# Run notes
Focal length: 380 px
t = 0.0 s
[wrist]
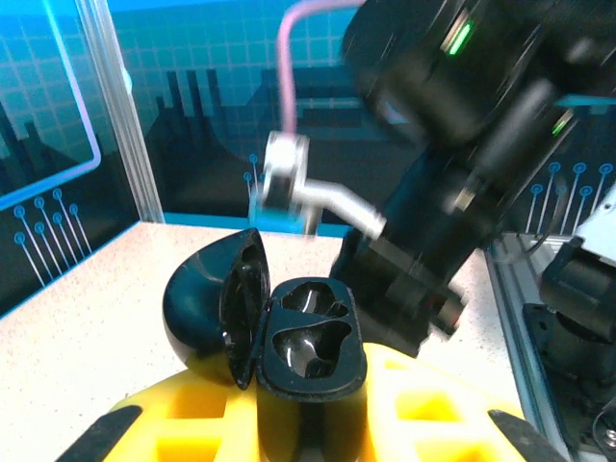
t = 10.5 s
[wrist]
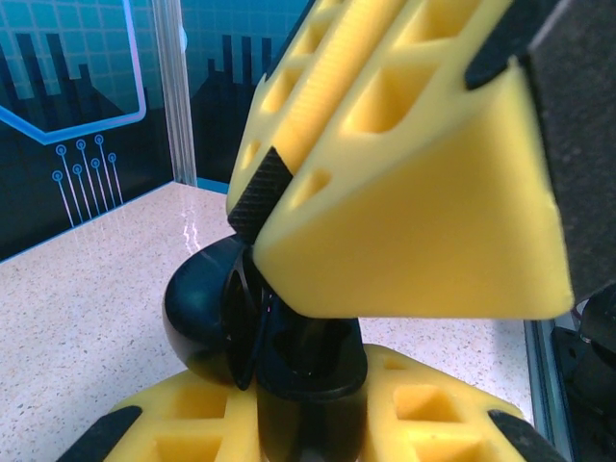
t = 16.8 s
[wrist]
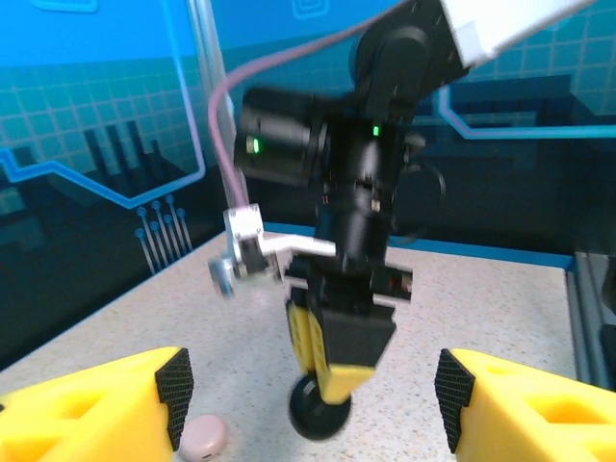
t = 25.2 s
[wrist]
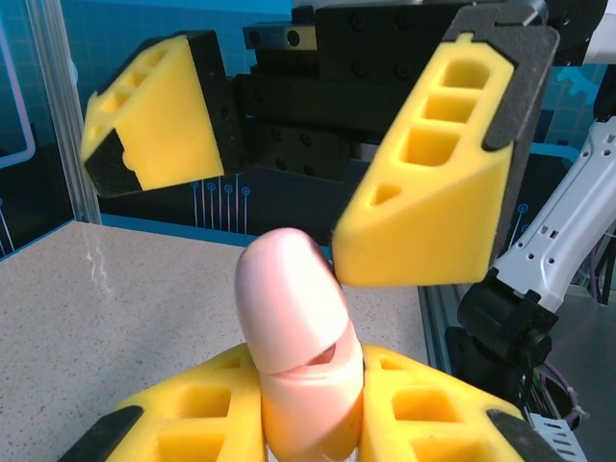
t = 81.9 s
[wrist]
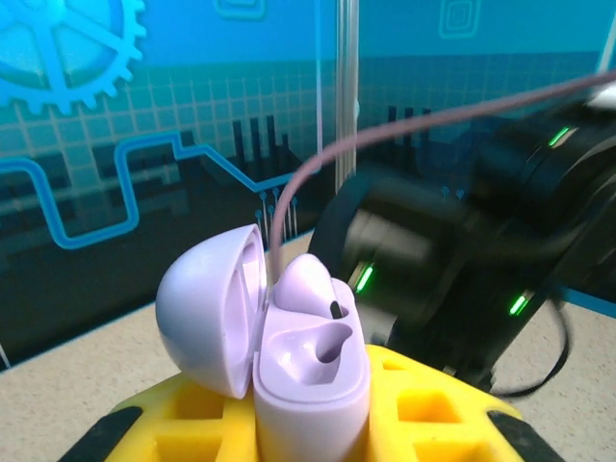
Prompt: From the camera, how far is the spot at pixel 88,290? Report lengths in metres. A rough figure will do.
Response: About 0.63 m.

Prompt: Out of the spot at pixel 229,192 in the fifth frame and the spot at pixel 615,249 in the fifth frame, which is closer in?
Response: The closer one is the spot at pixel 615,249 in the fifth frame.

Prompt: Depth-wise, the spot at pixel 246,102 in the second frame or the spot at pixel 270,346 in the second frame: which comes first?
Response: Going with the spot at pixel 270,346 in the second frame.

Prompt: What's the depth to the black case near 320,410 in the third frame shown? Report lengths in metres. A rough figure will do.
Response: I'd estimate 0.26 m.

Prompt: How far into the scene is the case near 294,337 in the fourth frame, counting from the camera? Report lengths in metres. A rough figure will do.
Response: 0.06 m.

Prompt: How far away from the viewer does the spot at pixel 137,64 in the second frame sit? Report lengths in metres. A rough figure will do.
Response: It's roughly 0.70 m from the lens.

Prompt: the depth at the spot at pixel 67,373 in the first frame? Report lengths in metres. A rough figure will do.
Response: 0.45 m or so.

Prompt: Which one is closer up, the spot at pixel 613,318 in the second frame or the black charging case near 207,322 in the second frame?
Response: Pretty sure it's the black charging case near 207,322 in the second frame.

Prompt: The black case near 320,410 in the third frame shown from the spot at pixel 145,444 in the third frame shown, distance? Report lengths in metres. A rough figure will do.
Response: Somewhere around 0.22 m.

